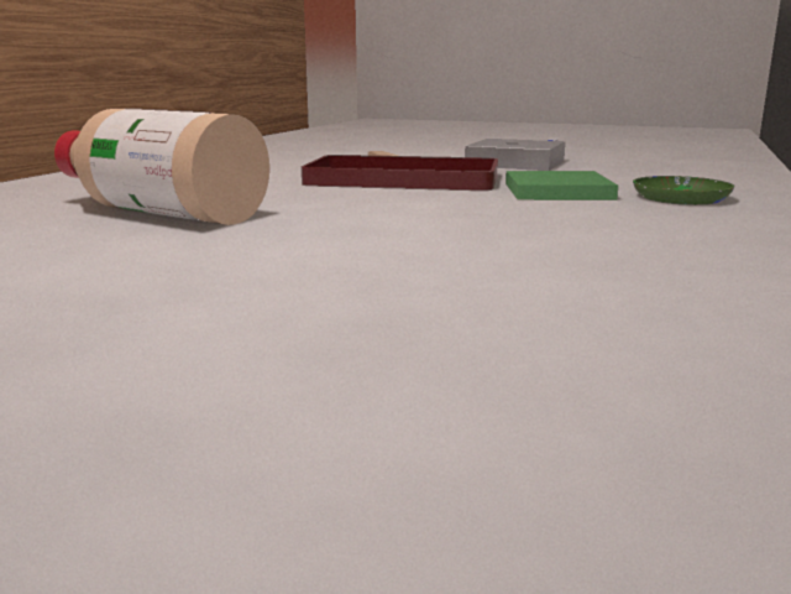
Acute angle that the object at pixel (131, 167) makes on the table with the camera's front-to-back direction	58 deg
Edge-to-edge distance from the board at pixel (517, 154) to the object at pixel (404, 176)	3.7 cm
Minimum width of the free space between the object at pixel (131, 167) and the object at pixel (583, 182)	16.0 cm
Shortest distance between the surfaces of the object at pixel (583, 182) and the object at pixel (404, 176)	0.7 cm
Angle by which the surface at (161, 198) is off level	61 deg
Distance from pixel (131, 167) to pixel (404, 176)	19.1 cm
